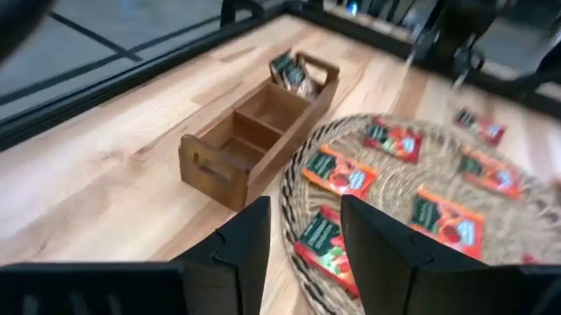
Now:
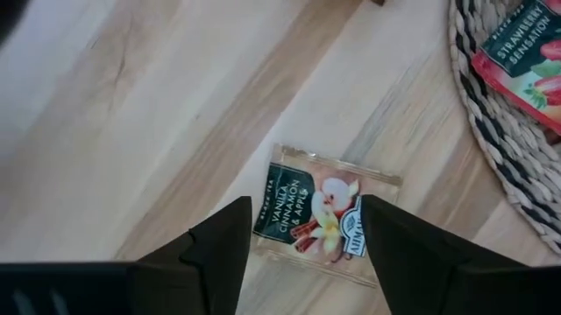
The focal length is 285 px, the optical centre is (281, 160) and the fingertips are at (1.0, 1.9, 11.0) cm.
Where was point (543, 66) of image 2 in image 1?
[334, 250]
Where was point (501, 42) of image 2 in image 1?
[309, 237]
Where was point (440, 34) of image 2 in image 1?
[278, 232]
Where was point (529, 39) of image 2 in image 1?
[323, 236]
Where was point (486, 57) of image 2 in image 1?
[303, 245]
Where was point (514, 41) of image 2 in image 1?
[315, 236]
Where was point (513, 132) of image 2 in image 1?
[327, 291]
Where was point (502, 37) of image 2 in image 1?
[309, 234]
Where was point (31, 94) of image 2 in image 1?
out of view
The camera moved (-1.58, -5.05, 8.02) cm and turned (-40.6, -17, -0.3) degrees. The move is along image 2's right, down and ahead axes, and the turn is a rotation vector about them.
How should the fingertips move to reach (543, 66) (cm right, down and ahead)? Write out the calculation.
Same point in image 1: (334, 250)
Lens distortion: small
Without the rotation = (334, 250) rotated by (40.6, 17, 0.3) degrees = (437, 36)
Shift in x = 437 − 543 = -106 px
Pixels from centre = 437 − 281 = 156 px
Depth = (focal length × move right − pixels from centre × move ahead) ÷ shift = (285 × (-1.58) − 156 × 8.02) ÷ (-106) = (-450.3 − 1251.12) ÷ (-106) = -1701.42 ÷ (-106) = 16.1 cm
Right of the camera ≈ 15.0 cm
Down from the camera ≈ -5.3 cm
Offset = (right, down, depth) − fingertips = (15.0, -5.3, 16.1) − (1.0, 1.9, 11.0) = (14.0, -7.2, 5.1) cm
Between the fingers? no
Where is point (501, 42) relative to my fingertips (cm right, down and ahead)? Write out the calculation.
Same point in image 1: (309, 237)
Lens distortion: small
Without the rotation = (309, 237) rotated by (40.6, 17, 0.3) degrees = (409, 20)
Shift in x = 409 − 501 = -92 px
Pixels from centre = 409 − 281 = 128 px
Depth = (focal length × move right − pixels from centre × move ahead) ÷ shift = (285 × (-1.58) − 128 × 8.02) ÷ (-92) = (-450.3 − 1026.56) ÷ (-92) = -1476.86 ÷ (-92) = 16.1 cm
Right of the camera ≈ 12.6 cm
Down from the camera ≈ -6.8 cm
Offset = (right, down, depth) − fingertips = (12.6, -6.8, 16.1) − (1.0, 1.9, 11.0) = (11.6, -8.7, 5.1) cm
Between the fingers? no
